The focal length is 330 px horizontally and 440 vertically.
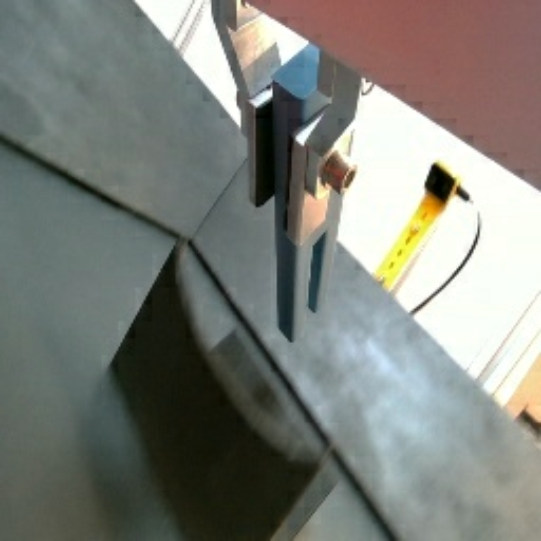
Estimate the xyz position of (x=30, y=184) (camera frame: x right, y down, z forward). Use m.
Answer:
(-0.203, -0.057, 0.285)

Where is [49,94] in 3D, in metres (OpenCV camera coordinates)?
(-0.213, -0.133, 0.325)

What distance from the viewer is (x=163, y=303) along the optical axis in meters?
0.190

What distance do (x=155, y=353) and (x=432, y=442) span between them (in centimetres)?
31.8

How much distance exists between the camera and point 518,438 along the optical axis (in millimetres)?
373

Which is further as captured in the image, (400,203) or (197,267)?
(400,203)

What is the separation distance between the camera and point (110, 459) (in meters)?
0.161

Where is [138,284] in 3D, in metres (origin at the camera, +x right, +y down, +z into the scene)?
(-0.116, 0.008, 0.306)

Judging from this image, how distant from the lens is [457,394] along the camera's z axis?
1.300 ft

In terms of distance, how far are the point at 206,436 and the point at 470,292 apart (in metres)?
0.501

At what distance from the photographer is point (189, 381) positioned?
0.172 metres

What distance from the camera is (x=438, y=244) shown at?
551 mm

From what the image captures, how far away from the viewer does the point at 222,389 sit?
0.161 metres

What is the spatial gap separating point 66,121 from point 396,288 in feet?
1.632

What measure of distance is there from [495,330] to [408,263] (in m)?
0.138

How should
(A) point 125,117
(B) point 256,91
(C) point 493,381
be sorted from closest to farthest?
(B) point 256,91, (A) point 125,117, (C) point 493,381

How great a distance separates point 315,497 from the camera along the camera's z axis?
21.7cm

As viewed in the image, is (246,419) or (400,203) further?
(400,203)

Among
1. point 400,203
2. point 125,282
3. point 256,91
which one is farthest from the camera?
point 400,203

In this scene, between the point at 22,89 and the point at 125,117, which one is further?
the point at 125,117

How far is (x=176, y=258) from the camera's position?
191mm

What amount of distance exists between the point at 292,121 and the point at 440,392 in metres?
0.373

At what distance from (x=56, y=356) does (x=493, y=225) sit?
0.591m
